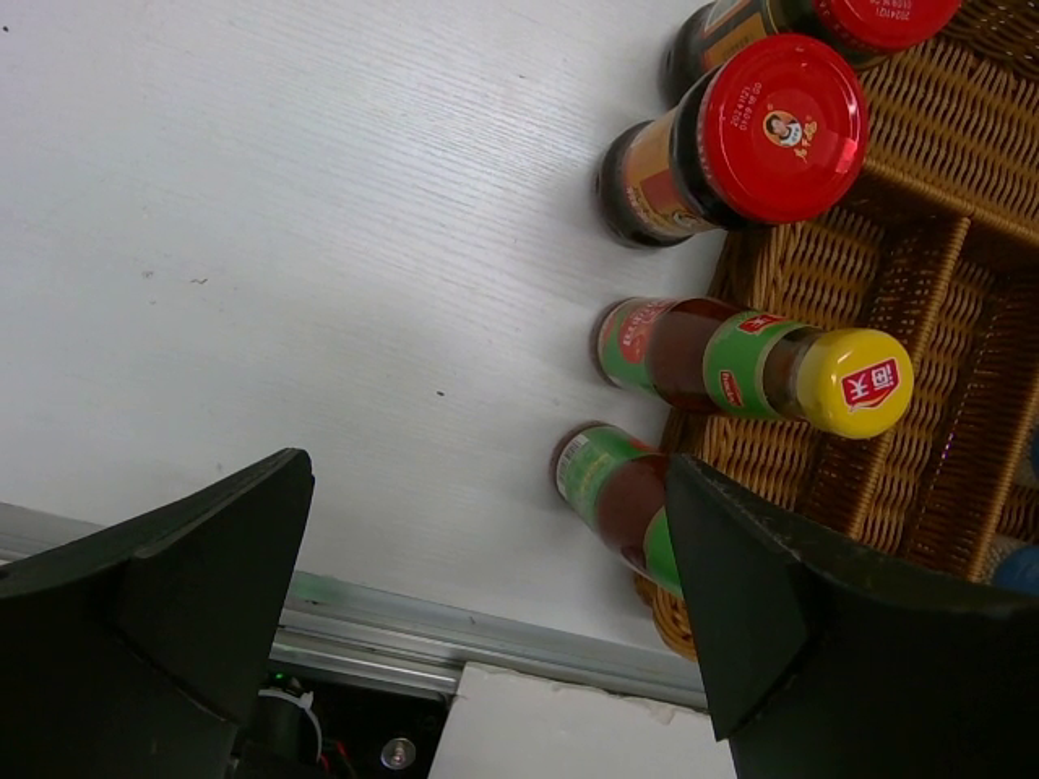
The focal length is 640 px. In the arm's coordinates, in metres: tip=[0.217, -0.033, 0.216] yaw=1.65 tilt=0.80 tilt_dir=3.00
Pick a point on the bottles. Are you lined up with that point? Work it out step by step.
Bottles: at (763, 365)
Spot straight below the gripper: (415, 386)
Gap right in the image: about 0.102 m
Gap up in the image: about 0.020 m
Image right, in the arm's axes = (cos(yaw), sin(yaw)) = (cos(1.65), sin(1.65)) = (-0.079, 0.997)
Image up, in the arm's axes = (-sin(yaw), cos(yaw)) = (-0.997, -0.079)
Move = gap right * image right + gap up * image up = 0.102 * (-0.079, 0.997) + 0.020 * (-0.997, -0.079) = (-0.028, 0.100) m
New position = tip + move = (0.217, -0.033) + (-0.028, 0.100) = (0.189, 0.067) m
Distance to move = sqrt((-0.028)^2 + 0.100^2) = 0.104 m
Lined up (within 0.02 m)? 0.104 >= 0.02, so no
